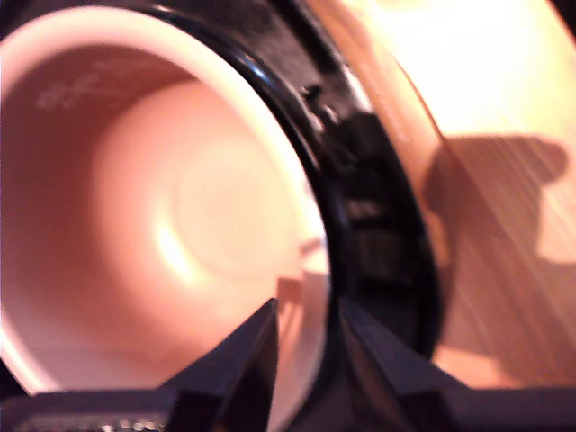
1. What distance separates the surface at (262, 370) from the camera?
about 10.5cm
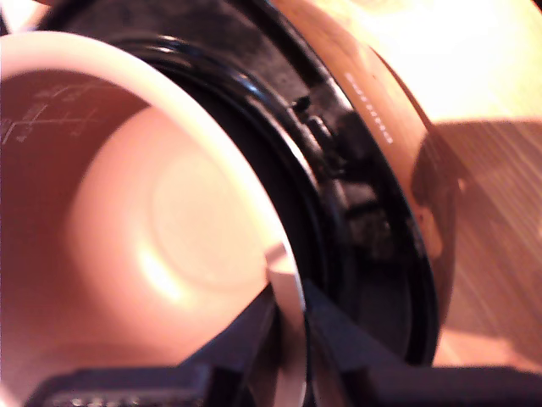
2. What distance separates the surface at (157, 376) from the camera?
about 5.8cm
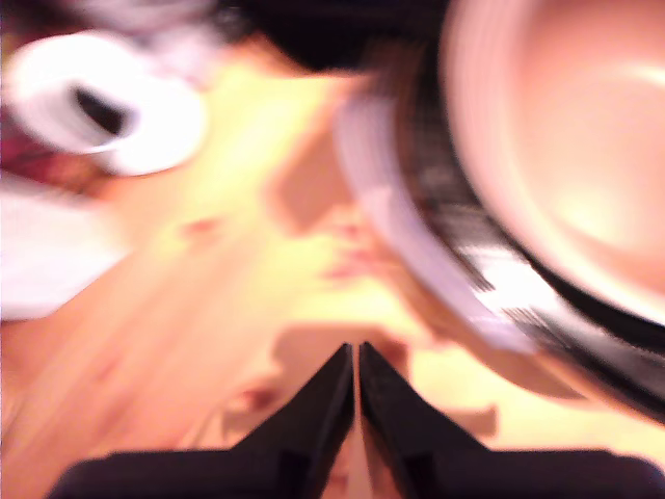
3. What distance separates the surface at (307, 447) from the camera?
about 8.0cm
